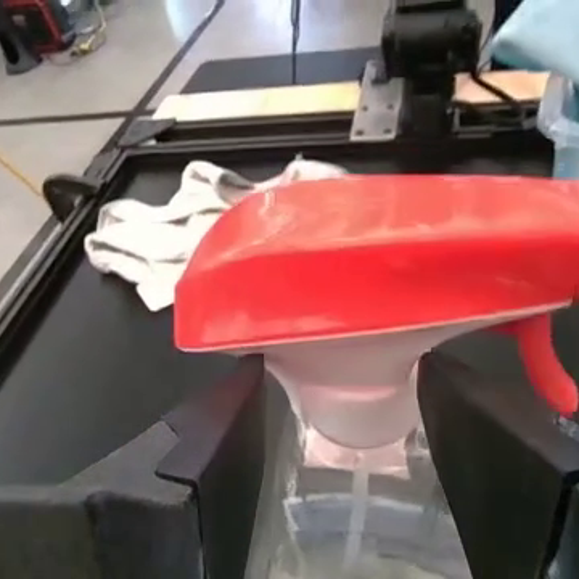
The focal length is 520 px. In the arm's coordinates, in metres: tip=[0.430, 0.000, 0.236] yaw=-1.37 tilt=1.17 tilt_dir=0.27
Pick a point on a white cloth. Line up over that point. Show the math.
White cloth: pixel (140, 243)
Where the gripper would land: (342, 385)
Gap right in the image ≈ -0.181 m
Gap up in the image ≈ 0.309 m
Image right, in the arm's axes = (cos(yaw), sin(yaw)) = (cos(-1.37), sin(-1.37)) = (0.199, -0.980)
Image up, in the arm's axes = (-sin(yaw), cos(yaw)) = (0.980, 0.199)
Move = gap right × image right + gap up × image up = -0.181 × (0.199, -0.980) + 0.309 × (0.980, 0.199) = (0.267, 0.239) m
New position = tip + move = (0.430, 0.000) + (0.267, 0.239) = (0.697, 0.239) m
Distance to move = √(0.267² + 0.239²) = 0.358 m
Lined up before moving (within 0.02 m)? 0.358 ≥ 0.02, so no
